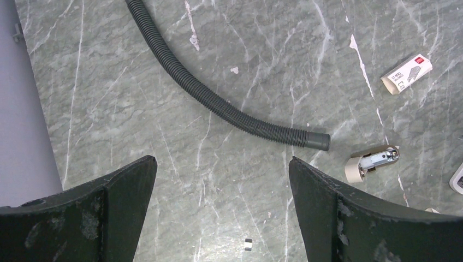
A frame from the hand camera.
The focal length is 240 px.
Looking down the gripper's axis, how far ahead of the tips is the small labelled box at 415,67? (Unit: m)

0.189 m

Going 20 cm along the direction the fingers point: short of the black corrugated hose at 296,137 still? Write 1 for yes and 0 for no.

0

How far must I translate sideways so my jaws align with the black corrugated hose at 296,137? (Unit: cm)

right 9.6 cm

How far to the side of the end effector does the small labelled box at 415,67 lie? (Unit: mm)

right 254 mm

